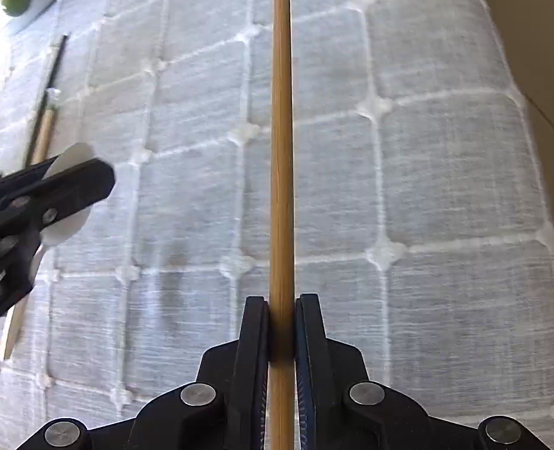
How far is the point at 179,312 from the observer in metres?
0.217

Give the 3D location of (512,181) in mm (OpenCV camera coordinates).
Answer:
(100, -17, 165)

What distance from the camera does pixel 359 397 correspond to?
0.082 meters

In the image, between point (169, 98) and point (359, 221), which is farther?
point (169, 98)

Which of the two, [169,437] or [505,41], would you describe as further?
[505,41]

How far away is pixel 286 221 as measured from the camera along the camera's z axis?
125 mm

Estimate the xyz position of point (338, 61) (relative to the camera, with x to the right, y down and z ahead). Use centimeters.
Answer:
(3.2, -8.6, 21.6)

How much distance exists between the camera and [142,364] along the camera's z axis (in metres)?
0.218

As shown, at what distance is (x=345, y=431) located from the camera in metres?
0.078

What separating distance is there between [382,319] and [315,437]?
104 mm

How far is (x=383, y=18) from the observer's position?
210 millimetres

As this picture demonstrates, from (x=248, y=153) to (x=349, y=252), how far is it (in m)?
0.077

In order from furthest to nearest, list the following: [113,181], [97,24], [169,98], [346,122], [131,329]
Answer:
[97,24], [169,98], [131,329], [346,122], [113,181]

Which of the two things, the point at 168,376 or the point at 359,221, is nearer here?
the point at 359,221

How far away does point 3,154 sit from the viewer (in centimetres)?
33.5

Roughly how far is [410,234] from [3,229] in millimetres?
158

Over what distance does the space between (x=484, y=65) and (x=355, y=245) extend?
107 mm

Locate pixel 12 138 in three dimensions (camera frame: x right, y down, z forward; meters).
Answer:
(-0.240, -0.074, 0.336)

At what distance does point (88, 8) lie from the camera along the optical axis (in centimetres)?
33.7

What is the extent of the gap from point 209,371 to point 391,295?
101mm

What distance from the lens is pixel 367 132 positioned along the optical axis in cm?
19.8

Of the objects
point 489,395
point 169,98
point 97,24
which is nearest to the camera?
point 489,395

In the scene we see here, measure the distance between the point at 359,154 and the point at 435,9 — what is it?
0.306ft
